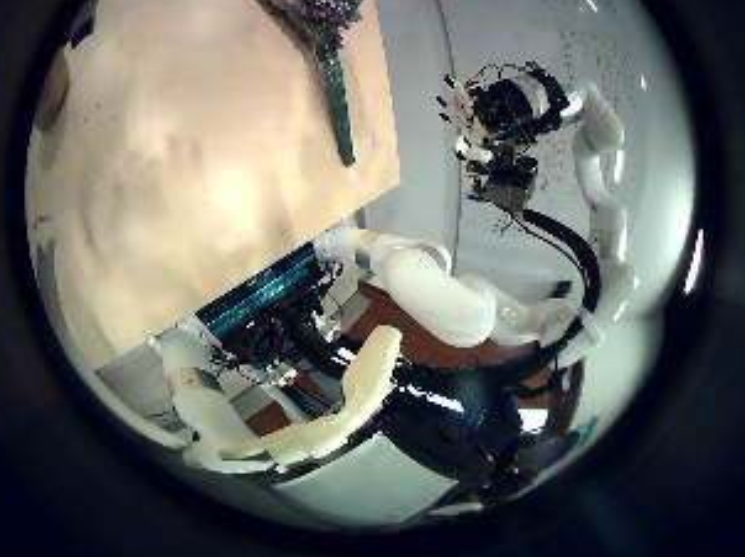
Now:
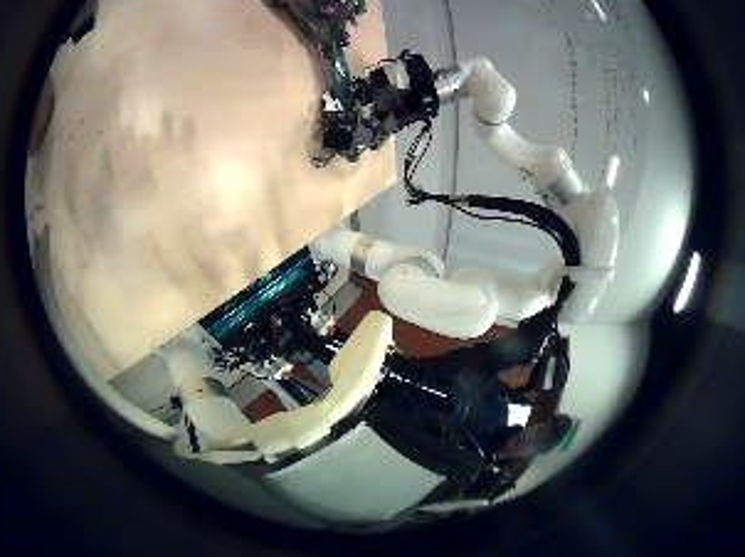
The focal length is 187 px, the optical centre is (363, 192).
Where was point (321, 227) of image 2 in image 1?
[325, 226]
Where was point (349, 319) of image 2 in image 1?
[357, 329]
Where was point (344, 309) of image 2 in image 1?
[352, 318]
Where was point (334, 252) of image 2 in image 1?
[338, 249]
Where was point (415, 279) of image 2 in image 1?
[418, 267]
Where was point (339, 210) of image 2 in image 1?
[343, 208]
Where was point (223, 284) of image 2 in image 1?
[222, 276]
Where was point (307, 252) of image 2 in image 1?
[310, 249]
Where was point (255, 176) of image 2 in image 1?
[256, 169]
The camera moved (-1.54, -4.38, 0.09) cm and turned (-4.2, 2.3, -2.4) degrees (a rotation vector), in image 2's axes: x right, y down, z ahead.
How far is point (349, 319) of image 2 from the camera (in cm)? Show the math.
Same point in image 1: (357, 329)
Lens distortion: too large to triangulate
Estimated depth ≈ 151.1 cm
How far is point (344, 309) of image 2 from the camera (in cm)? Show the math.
Same point in image 1: (352, 318)
Lens distortion: too large to triangulate
Estimated depth ≈ 161.1 cm
